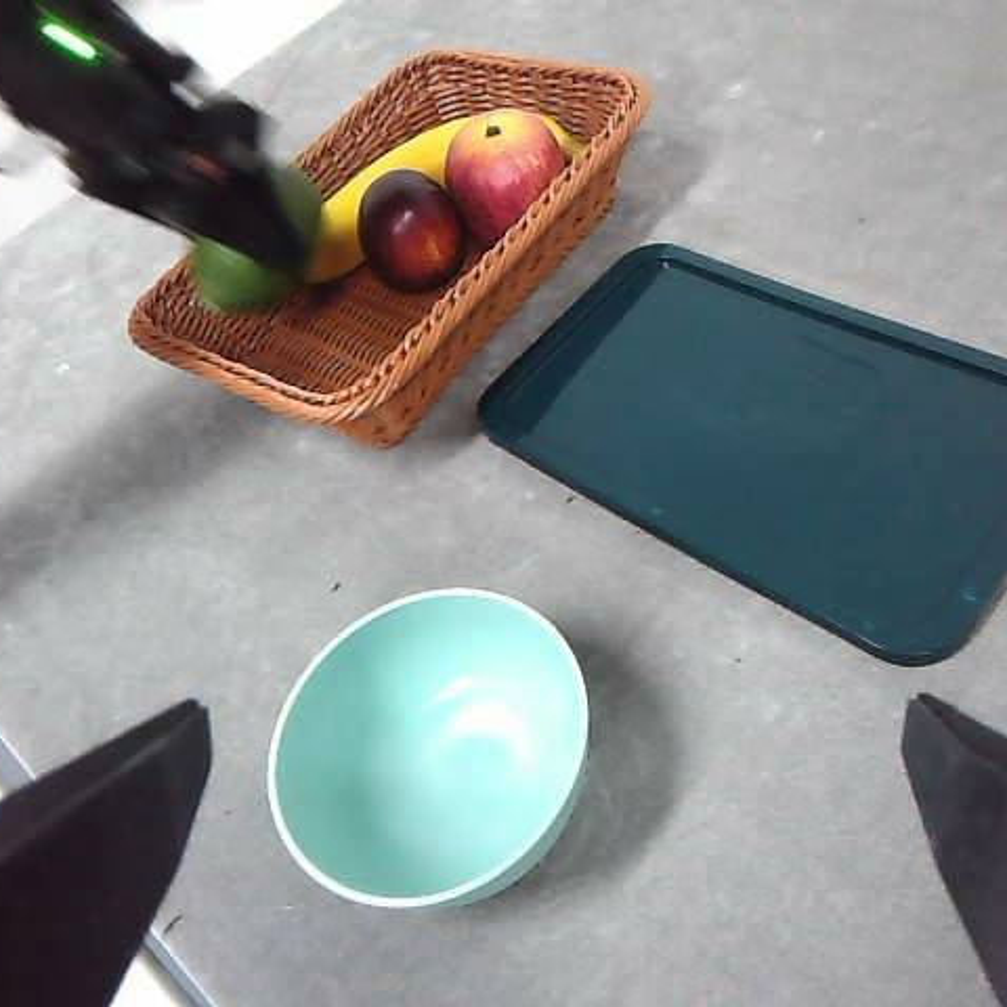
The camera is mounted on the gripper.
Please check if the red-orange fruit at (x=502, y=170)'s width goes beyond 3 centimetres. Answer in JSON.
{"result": true}
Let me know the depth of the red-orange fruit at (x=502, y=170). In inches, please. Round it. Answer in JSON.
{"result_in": 20}
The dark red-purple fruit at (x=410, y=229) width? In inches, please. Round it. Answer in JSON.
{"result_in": 2}
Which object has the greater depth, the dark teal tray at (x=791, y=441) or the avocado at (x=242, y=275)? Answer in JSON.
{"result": "avocado"}
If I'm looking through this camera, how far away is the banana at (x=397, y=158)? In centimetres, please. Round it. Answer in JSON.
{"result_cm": 58}
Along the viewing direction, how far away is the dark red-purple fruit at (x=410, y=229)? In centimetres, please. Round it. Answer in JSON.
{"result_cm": 52}
